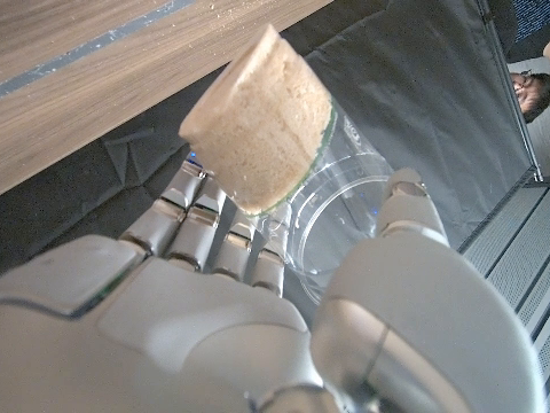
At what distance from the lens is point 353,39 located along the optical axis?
2.342 ft

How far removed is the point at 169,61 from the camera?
0.37m

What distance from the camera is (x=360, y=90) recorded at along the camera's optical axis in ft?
2.38

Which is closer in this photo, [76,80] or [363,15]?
[76,80]

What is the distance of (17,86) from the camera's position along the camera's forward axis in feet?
0.70

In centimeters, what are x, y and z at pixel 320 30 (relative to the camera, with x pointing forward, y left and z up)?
(66.9, -11.1, 41.0)

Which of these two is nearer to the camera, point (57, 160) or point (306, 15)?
point (57, 160)

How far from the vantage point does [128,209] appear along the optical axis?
0.49 metres

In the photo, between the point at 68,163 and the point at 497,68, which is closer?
the point at 68,163

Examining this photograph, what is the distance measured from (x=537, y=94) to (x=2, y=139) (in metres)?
1.85

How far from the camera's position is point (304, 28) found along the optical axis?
649 mm

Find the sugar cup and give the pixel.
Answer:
[262,115]

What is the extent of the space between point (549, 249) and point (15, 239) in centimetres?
238.4

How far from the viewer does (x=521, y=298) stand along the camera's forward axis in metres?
1.46

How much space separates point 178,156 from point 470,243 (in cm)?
99.2

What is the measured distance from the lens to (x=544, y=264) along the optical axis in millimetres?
1554

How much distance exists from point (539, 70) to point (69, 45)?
200.5 cm

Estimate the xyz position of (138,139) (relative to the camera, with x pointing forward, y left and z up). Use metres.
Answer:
(0.493, 0.275, 0.124)
